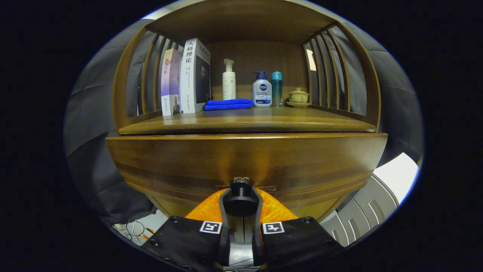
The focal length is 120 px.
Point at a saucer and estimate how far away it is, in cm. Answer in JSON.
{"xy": [298, 105], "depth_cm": 37.8}
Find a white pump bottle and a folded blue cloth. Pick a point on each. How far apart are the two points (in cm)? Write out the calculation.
White pump bottle: pixel (228, 81), depth ≈ 34.4 cm
Folded blue cloth: pixel (228, 104), depth ≈ 32.2 cm
Offset in the image plane ≈ 10.0 cm
Depth offset = 34.4 - 32.2 = 2.2 cm
Straight-line distance = √(offset in the image plane² + depth offset²) = √(10.0² + 2.2²) = 10.2 cm
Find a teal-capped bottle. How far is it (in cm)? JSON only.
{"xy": [277, 88], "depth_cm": 36.1}
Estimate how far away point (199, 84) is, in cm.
29.9
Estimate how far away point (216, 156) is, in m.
0.137
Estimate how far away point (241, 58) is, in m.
0.402
